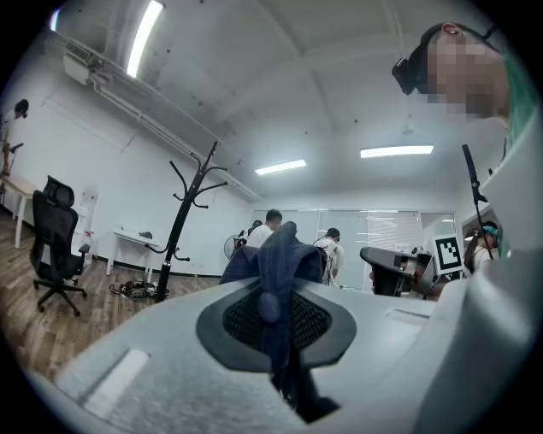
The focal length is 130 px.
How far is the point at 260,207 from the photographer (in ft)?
14.167

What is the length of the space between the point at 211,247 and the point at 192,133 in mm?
3019

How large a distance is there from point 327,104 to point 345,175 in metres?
2.041

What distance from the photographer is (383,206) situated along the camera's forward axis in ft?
8.138

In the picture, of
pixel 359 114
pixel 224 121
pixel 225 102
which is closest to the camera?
pixel 359 114

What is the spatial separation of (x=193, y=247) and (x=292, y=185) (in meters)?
3.534

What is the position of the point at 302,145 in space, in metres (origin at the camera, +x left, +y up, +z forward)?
(-0.799, 1.854, 3.036)

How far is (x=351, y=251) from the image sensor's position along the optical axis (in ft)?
8.292

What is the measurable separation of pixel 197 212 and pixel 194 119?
229.4 cm

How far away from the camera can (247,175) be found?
13.365 ft

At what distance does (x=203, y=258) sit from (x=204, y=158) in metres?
2.623

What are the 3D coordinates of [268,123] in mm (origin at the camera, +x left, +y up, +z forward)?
(61, 2227, 2655)

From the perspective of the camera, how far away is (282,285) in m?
0.091

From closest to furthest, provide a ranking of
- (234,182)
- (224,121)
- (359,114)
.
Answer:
(359,114), (224,121), (234,182)

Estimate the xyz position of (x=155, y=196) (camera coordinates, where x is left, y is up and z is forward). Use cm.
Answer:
(252.2, 42.6, 222.2)

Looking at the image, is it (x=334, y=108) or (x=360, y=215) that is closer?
(x=334, y=108)

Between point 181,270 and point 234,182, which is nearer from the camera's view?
point 181,270

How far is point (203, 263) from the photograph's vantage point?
3.210m

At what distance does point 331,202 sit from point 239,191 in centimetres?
275.0

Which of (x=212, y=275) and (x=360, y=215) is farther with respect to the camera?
(x=212, y=275)

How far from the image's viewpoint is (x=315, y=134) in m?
2.600

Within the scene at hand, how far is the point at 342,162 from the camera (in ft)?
10.076

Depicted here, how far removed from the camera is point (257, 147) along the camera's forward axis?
3.528 metres
